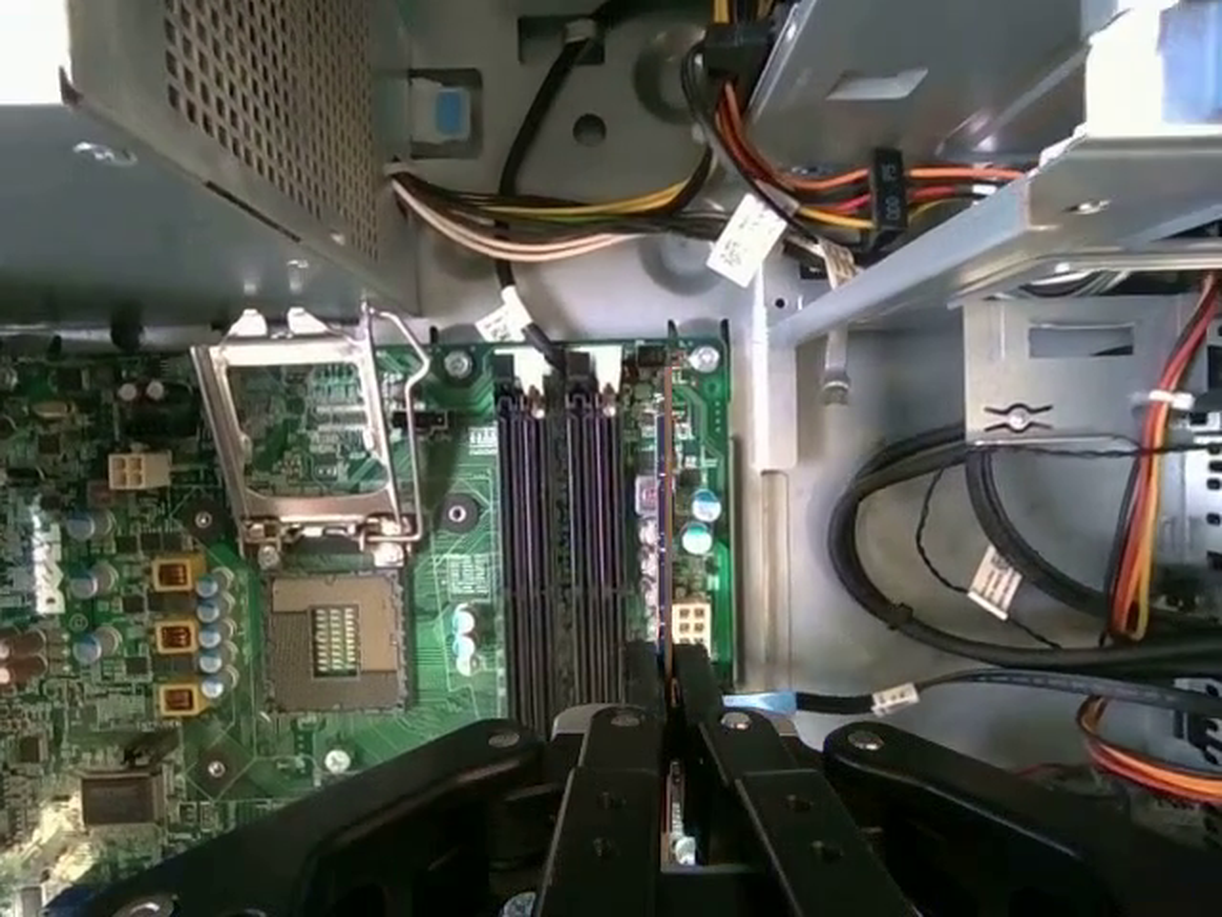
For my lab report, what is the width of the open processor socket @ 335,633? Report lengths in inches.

1.5 in.

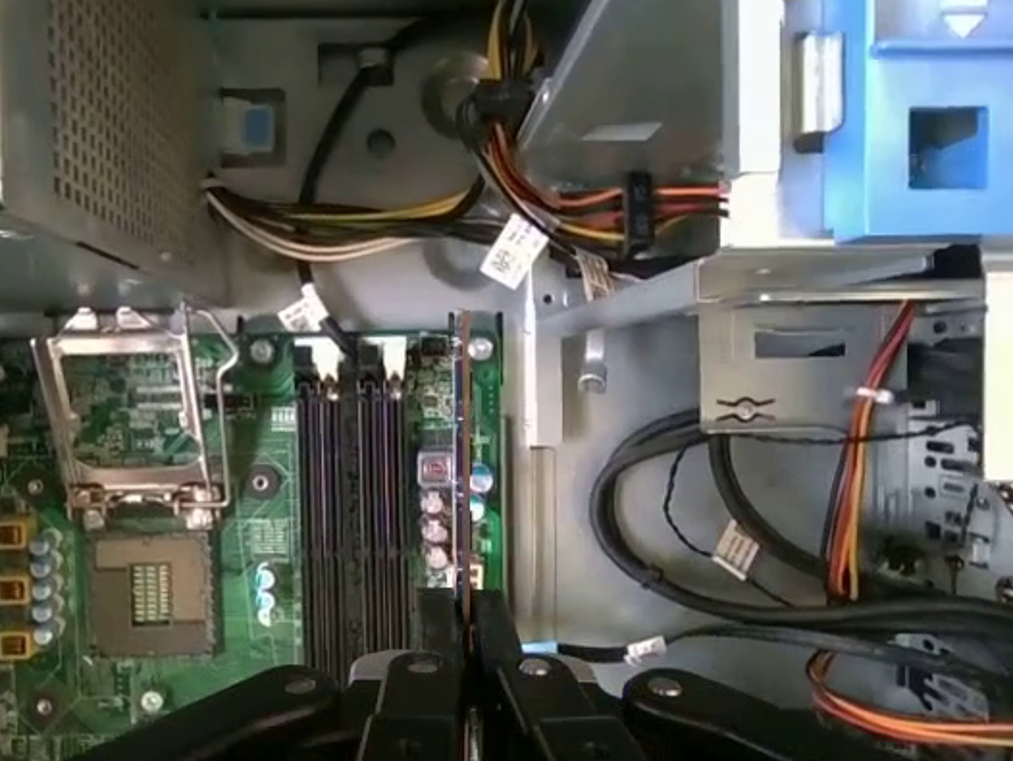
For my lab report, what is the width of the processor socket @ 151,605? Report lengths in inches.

1.6 in.

